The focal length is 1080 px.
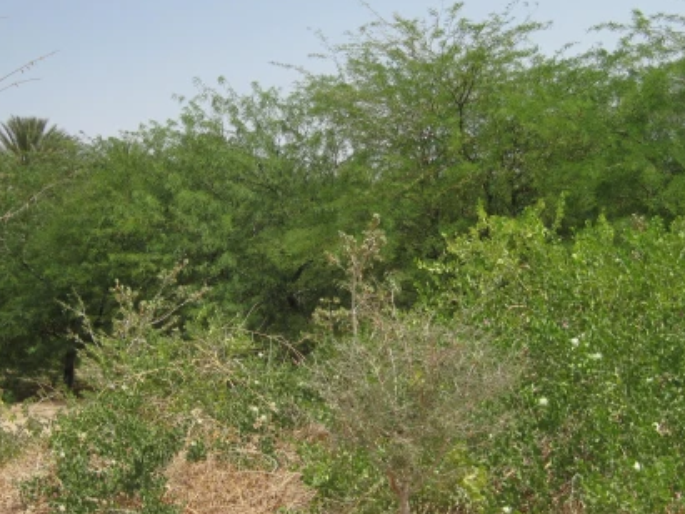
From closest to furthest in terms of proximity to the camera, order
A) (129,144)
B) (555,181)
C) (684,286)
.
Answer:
(684,286) < (555,181) < (129,144)

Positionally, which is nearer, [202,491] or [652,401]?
[652,401]

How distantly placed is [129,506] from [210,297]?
9176 millimetres

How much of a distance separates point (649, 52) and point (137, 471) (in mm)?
10114

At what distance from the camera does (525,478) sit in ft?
21.9

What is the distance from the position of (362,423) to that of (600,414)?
1.46 m

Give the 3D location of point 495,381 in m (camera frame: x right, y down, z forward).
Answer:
(0.91, 0.73, 6.35)

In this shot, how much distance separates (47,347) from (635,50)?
41.7ft

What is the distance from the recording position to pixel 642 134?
1407cm

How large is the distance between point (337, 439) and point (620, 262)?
3.05 m

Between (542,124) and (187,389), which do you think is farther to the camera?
(542,124)

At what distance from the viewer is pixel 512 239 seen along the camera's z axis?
1006 centimetres

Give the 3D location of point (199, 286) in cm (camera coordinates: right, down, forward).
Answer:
(-231, 47, 1754)

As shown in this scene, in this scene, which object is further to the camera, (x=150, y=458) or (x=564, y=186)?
(x=564, y=186)

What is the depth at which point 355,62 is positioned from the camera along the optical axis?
16576 mm

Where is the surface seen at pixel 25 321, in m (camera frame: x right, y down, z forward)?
(-6.02, 1.22, 20.76)

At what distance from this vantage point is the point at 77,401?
30.8 feet

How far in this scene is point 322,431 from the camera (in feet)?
28.9

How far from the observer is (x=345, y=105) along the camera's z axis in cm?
1610

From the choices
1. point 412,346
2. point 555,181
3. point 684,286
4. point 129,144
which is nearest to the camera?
point 412,346

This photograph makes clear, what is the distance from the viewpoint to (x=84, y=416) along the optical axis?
8283 millimetres

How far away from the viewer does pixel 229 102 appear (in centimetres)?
1988

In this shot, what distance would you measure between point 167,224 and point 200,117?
8.96 ft
